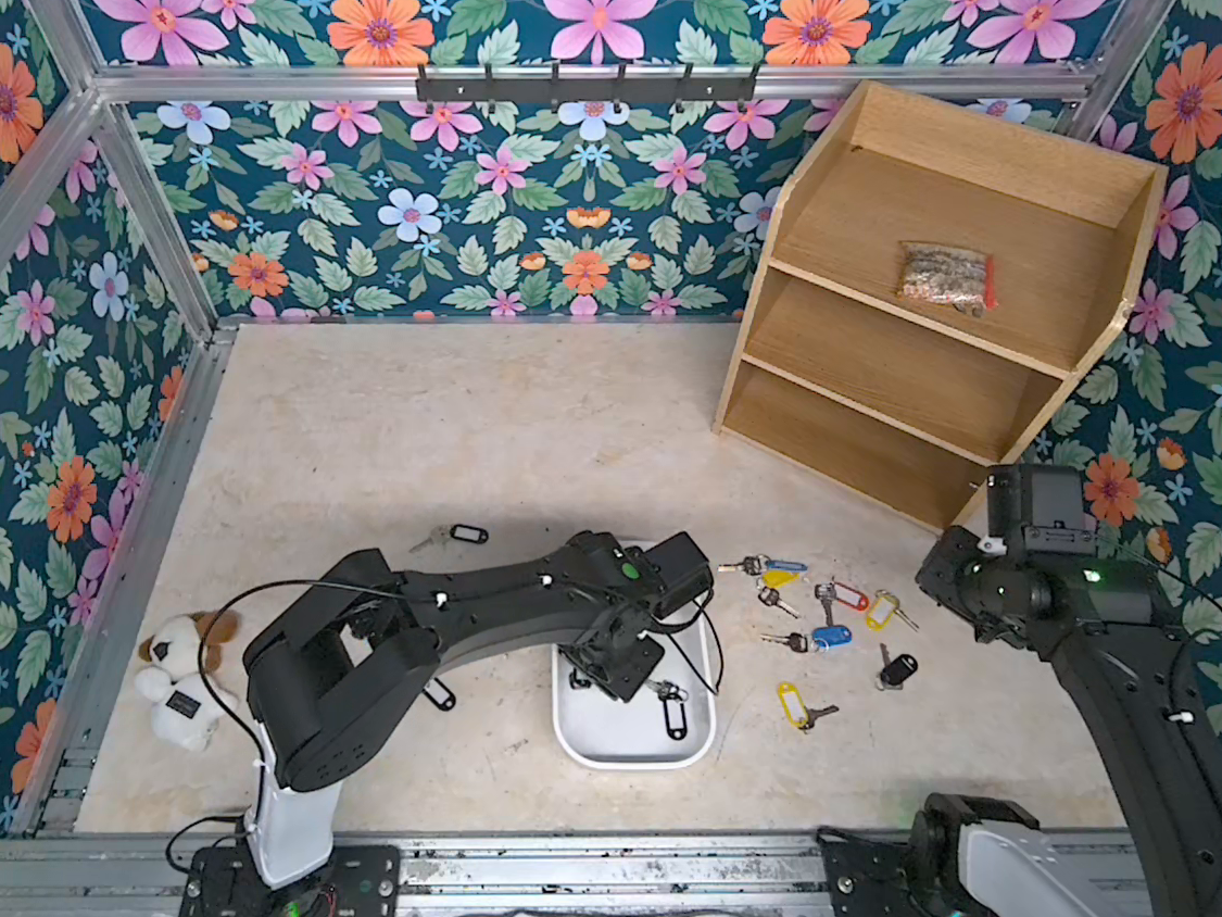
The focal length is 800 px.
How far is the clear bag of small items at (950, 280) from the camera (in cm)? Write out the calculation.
True size ≈ 9.7 cm
Endpoints: (900, 273), (1001, 287)
Size in the image = √((1001 − 900)² + (287 − 273)²) = 102 px
Depth = focal length × true size / size in the image = 800 × 9.7 / 102 = 76.1 cm
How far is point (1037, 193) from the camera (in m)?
0.888
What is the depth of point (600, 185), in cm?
108.6
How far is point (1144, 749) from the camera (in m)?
0.463
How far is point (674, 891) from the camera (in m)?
0.760
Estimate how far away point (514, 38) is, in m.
0.924
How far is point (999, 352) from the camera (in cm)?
77.0
